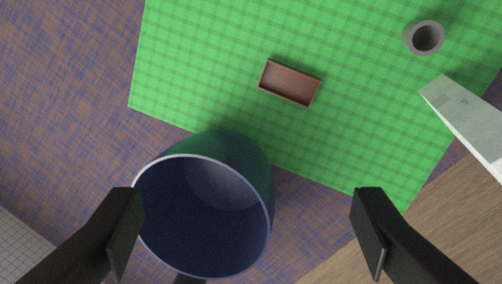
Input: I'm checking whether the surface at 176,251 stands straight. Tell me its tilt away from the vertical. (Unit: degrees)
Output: 2
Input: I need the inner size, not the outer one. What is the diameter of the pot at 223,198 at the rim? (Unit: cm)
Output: 15.0
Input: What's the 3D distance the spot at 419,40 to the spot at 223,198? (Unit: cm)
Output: 30.3
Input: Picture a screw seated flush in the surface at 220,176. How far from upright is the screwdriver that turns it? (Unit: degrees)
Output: 0
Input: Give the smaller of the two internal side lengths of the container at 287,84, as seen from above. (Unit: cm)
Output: 3.1
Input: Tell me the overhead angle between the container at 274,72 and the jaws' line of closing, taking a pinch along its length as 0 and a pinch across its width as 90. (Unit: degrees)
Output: 19
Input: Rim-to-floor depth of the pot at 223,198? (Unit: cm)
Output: 11.0
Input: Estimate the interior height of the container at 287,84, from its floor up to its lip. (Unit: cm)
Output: 1.3
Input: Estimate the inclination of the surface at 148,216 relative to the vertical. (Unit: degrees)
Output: 2
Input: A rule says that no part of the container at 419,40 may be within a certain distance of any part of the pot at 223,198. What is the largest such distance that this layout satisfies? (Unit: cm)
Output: 18.3
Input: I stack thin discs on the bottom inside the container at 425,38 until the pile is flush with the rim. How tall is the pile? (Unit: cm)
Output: 3.5
